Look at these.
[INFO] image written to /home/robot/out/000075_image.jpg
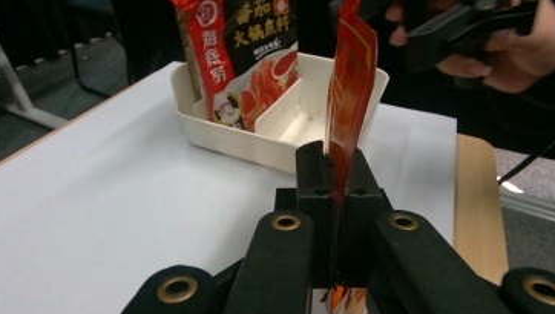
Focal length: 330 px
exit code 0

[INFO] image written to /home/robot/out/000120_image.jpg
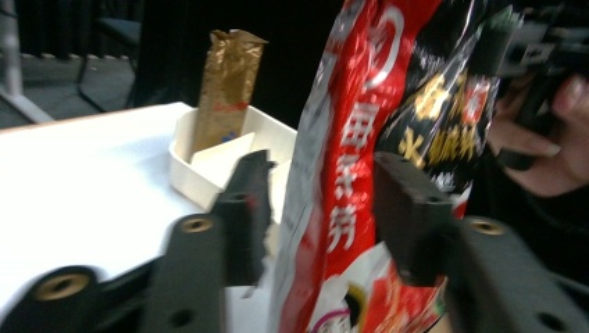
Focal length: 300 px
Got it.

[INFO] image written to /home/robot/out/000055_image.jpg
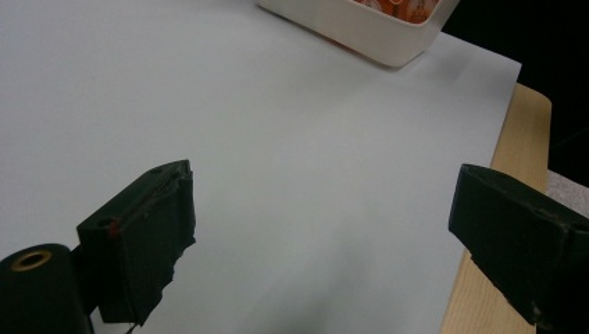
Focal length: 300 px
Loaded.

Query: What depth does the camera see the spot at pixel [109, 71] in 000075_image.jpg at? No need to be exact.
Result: around 195 cm
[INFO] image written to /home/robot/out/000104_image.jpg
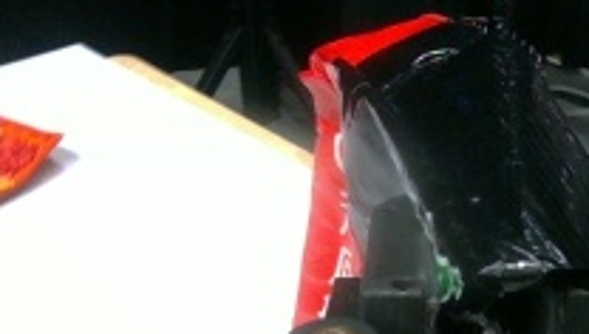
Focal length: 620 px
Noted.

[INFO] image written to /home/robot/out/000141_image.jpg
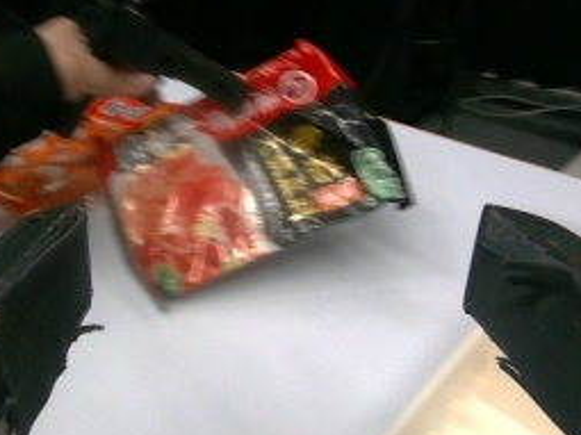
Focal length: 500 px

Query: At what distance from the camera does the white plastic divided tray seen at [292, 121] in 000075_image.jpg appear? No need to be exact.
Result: around 46 cm
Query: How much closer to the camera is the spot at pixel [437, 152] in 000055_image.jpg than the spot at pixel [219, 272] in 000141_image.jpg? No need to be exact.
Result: 10 cm
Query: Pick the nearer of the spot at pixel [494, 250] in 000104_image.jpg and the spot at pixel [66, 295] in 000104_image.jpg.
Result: the spot at pixel [494, 250] in 000104_image.jpg
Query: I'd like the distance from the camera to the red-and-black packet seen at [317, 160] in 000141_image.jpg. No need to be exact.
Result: around 35 cm
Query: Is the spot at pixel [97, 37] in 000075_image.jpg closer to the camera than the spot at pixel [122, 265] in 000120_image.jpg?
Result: no
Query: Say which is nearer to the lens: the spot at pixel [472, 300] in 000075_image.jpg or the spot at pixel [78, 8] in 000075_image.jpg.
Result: the spot at pixel [472, 300] in 000075_image.jpg
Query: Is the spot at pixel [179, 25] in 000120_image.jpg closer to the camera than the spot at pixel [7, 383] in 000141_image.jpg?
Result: no
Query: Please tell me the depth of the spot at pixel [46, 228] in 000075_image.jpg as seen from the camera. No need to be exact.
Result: around 33 cm
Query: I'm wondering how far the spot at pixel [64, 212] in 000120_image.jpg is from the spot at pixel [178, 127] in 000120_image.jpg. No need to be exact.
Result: around 14 cm
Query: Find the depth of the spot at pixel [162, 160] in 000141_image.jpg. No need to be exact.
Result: around 38 cm
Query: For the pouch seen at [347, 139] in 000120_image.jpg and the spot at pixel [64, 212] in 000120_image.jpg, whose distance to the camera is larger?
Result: the spot at pixel [64, 212] in 000120_image.jpg
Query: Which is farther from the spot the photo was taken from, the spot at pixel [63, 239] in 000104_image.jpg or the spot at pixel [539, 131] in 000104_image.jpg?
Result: the spot at pixel [63, 239] in 000104_image.jpg
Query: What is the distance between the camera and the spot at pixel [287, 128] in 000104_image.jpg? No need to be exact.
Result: around 183 cm
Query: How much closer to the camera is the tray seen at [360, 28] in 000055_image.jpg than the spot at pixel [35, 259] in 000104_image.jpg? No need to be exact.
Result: 15 cm
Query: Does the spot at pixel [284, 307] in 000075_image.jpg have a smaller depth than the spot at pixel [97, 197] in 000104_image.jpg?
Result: yes
